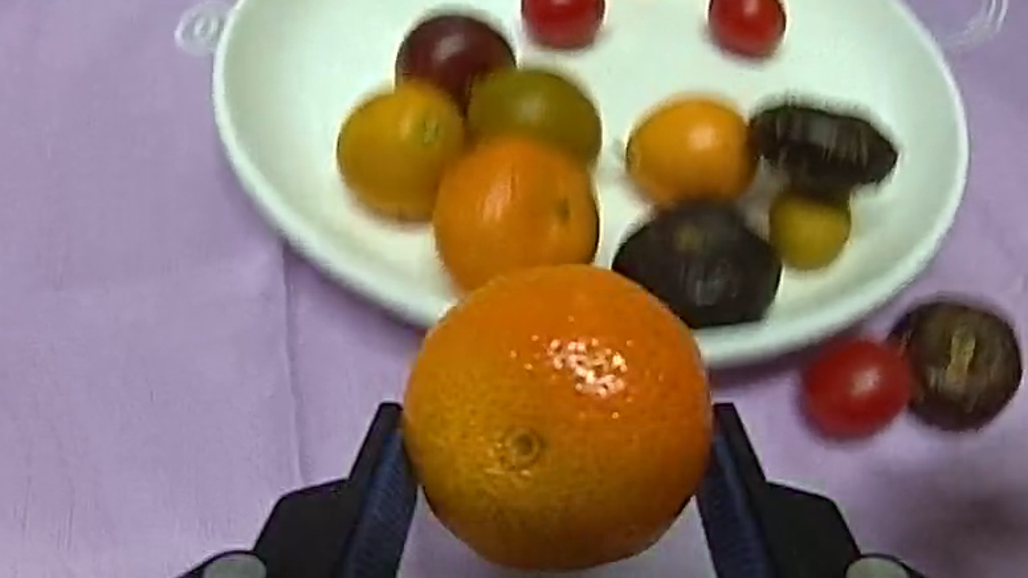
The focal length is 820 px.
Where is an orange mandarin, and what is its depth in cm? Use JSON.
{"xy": [559, 415], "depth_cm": 9.9}
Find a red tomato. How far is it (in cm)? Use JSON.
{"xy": [857, 387], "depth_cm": 19.9}
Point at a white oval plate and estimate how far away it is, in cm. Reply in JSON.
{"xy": [315, 9], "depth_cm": 28.7}
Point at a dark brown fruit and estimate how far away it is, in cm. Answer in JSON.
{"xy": [961, 365], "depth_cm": 20.6}
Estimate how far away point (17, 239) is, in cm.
22.6
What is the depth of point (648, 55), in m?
0.306
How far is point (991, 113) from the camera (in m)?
0.301
